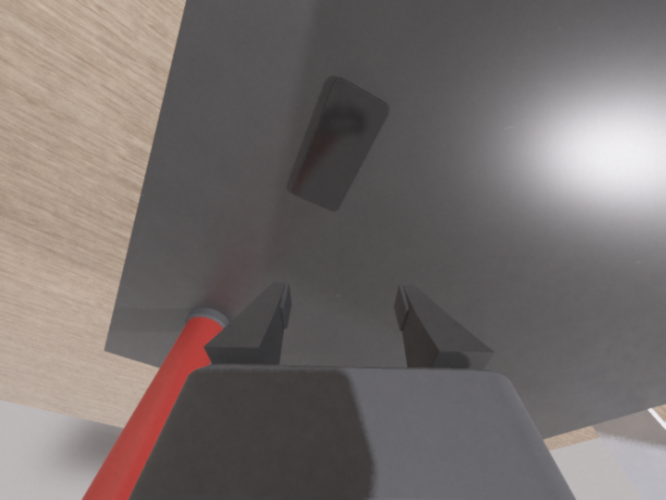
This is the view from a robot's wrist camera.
With respect to the gripper tips, the lateral displacement of point (597, 130) is 32.7 centimeters right.
The arm's lateral step to align the jaws with point (325, 71) is 1.8 centimeters left.
The remaining forward travel before the fingers are even with point (597, 130) is 25.2 centimeters.
Along where the gripper points, the separation between its tips and point (325, 71) is 25.8 centimeters.
